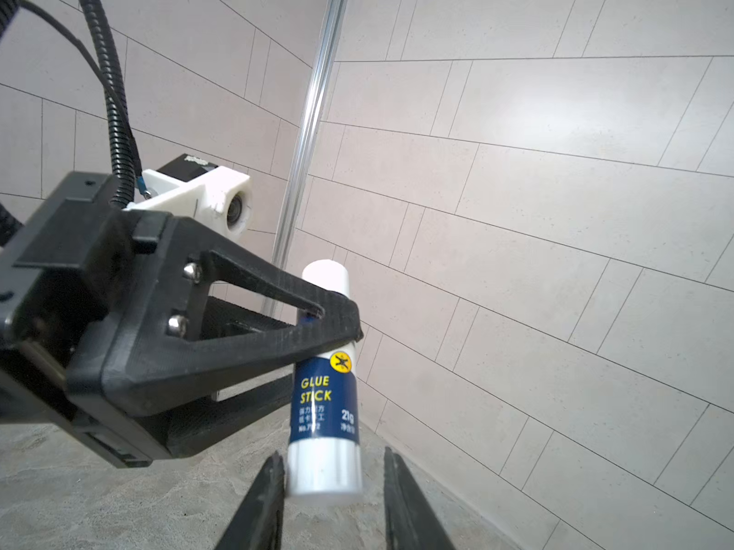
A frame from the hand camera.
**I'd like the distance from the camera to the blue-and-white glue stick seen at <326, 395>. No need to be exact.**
Around 4 in.

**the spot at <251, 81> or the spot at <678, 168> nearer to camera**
The spot at <678, 168>.

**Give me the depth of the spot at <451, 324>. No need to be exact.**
Around 24 in.

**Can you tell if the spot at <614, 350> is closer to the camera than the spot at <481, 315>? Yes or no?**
Yes.

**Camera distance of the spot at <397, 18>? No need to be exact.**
Around 27 in.

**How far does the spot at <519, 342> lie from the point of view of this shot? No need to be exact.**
Around 22 in.

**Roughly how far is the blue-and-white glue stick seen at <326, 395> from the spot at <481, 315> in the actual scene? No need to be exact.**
Around 21 in.

